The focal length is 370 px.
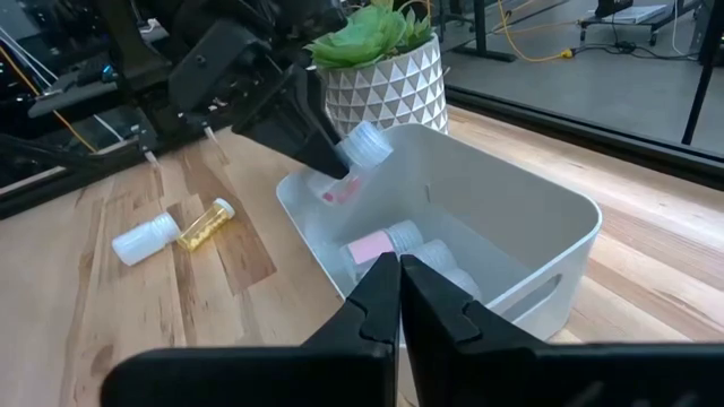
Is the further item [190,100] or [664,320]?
[664,320]

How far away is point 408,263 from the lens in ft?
0.316

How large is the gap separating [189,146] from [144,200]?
16.6cm

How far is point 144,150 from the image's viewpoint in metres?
0.627

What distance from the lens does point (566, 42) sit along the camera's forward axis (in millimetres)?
3227

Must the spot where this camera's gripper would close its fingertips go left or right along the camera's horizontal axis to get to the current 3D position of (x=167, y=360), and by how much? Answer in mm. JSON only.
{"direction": "left", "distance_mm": 29}

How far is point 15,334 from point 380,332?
44.6 centimetres

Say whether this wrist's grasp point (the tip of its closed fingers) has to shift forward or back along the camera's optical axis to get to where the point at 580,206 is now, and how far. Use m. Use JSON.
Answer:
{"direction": "forward", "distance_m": 0.092}

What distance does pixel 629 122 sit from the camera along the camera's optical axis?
2.103m

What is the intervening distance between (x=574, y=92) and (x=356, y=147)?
9.284 feet

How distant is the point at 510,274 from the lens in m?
0.268

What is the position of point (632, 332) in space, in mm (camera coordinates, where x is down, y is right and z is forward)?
(77, 160, 218)

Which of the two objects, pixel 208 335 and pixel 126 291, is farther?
pixel 126 291

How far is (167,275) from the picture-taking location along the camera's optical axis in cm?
36.3

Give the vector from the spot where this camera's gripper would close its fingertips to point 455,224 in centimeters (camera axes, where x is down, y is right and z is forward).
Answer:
(0.0, 6.7, 21.3)

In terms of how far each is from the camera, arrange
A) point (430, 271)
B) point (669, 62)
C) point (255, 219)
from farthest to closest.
point (669, 62) > point (255, 219) > point (430, 271)

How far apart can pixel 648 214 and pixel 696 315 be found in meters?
0.093

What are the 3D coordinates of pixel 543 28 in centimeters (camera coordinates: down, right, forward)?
(-176.6, 178.5, 367.0)

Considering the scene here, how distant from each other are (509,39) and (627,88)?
4.972 feet

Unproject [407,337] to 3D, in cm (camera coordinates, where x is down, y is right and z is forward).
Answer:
(3.2, 1.0, 8.9)

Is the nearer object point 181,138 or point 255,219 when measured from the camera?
point 255,219

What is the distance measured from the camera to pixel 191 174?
54.9 cm

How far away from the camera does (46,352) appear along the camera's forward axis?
0.312 m

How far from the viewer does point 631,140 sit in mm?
345

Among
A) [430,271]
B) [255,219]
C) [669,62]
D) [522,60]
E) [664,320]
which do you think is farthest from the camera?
[522,60]

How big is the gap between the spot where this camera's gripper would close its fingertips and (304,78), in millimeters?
168

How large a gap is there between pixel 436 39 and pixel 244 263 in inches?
11.34
